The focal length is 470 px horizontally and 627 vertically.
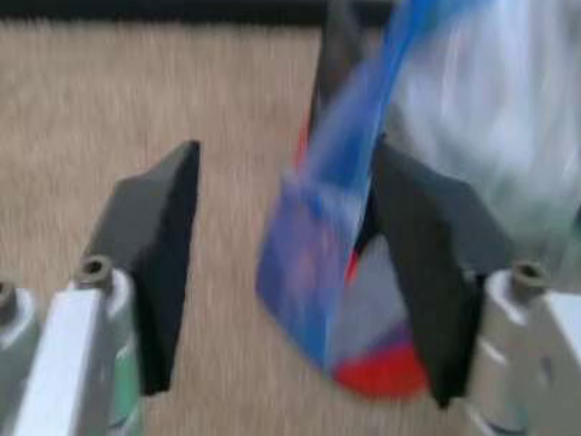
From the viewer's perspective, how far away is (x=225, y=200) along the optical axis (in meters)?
0.479

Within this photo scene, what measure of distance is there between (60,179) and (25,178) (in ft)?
0.111

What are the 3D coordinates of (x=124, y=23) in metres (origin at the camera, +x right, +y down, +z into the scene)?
(-0.201, -0.177, 0.537)

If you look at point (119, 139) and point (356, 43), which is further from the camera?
point (119, 139)

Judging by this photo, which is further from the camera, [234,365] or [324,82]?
[234,365]

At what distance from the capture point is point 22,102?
466mm

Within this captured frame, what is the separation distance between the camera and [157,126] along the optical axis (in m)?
0.494

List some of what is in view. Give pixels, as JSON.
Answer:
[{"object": "blue handle", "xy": [367, 138]}]

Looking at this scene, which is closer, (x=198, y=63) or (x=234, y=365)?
(x=234, y=365)

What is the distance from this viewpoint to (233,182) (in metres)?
0.489

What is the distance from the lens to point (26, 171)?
437 mm

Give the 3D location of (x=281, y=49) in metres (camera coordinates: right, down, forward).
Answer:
(-0.011, -0.161, 0.584)

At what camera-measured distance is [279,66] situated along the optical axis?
57.3 cm

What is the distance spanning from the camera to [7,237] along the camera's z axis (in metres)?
0.406

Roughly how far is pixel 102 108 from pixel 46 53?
0.291 ft

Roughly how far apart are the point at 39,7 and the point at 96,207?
20.8 cm

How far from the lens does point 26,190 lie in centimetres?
43.0

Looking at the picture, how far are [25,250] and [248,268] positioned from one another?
20.8cm
